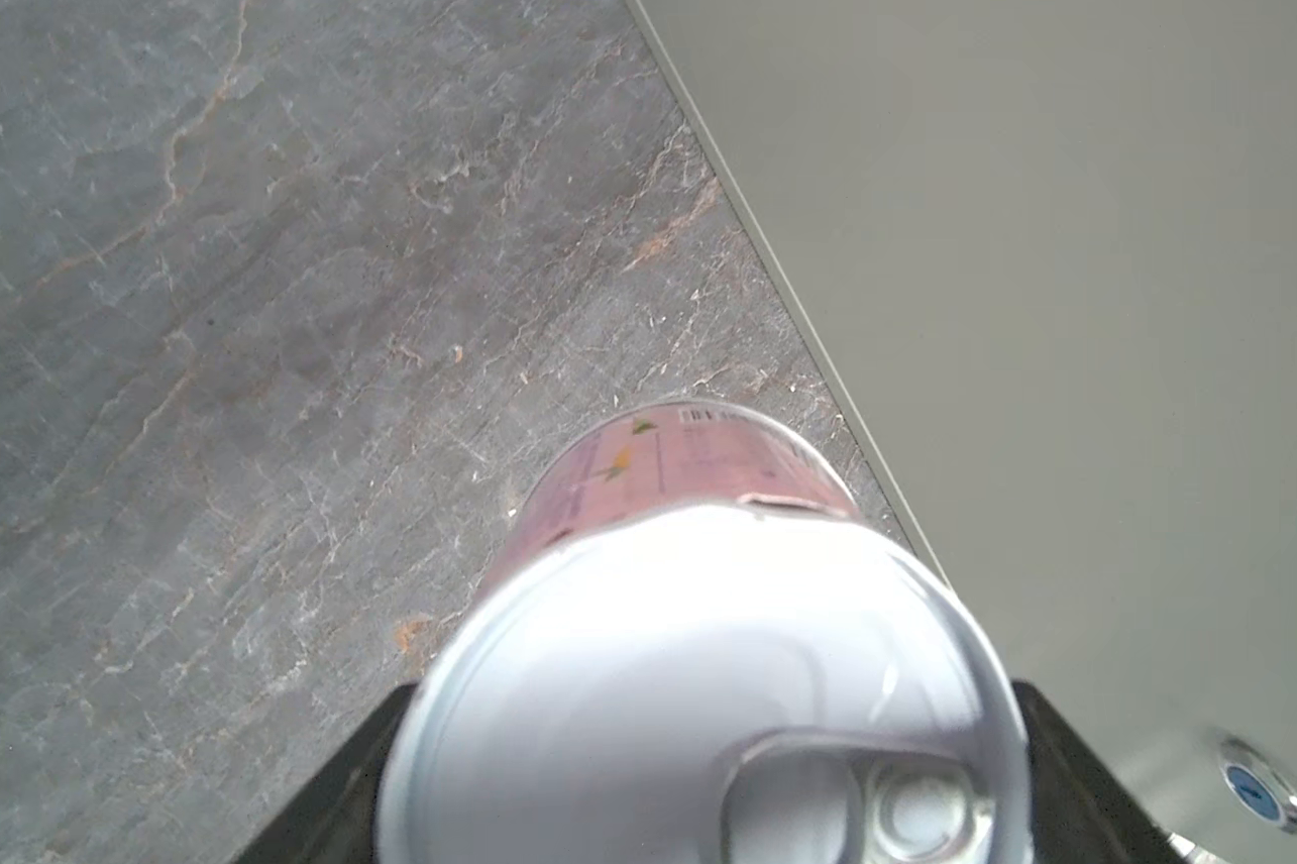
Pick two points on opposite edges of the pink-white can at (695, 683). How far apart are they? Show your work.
True size ≈ 6.6 cm
Edge pixels: (420, 683), (1008, 683)
Size in the image = 1008 - 420 = 588 px
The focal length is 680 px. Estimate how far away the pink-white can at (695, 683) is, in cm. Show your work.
Depth = focal length × true size / size in the image = 680 × 6.6 / 588 = 7.6 cm
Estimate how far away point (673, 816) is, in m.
0.075
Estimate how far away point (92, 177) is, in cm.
38.6
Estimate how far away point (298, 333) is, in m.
0.379
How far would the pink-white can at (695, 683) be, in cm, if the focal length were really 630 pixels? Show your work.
Depth = focal length × true size / size in the image = 630 × 6.6 / 588 = 7.1 cm
